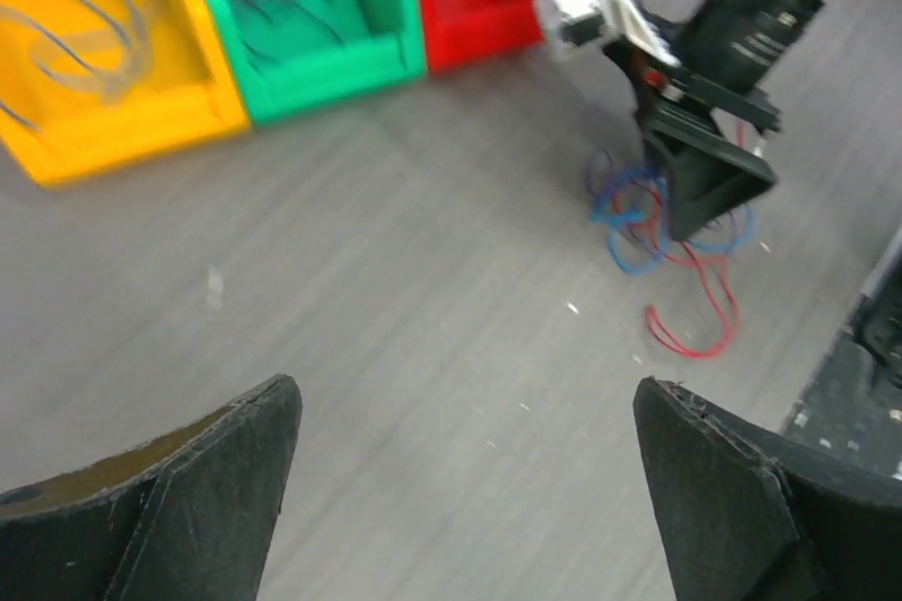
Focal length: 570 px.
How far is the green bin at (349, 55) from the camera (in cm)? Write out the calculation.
Physical size ≈ 12.1 cm
Edge pixels: (230, 62), (425, 62)
Size in the image = 425 − 230 = 195 px
Distance from the camera = focal length × physical size ÷ size in the image = 570 × 12.1 ÷ 195 = 35.4 cm
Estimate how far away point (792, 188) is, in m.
0.49
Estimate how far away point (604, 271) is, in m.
0.43
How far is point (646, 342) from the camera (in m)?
0.43
